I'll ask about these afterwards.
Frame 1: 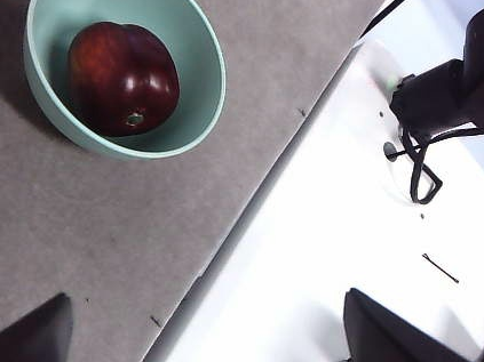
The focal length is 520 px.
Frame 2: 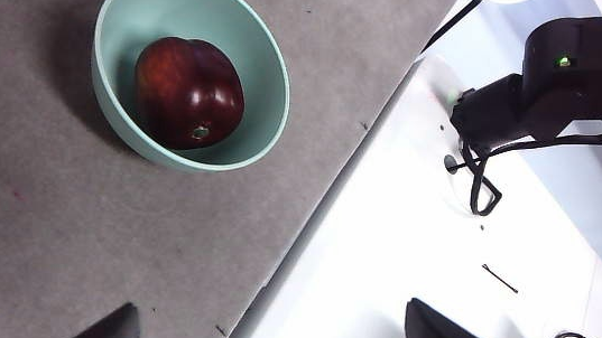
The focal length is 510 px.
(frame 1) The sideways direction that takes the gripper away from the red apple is right.
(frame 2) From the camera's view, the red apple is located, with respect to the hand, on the left.
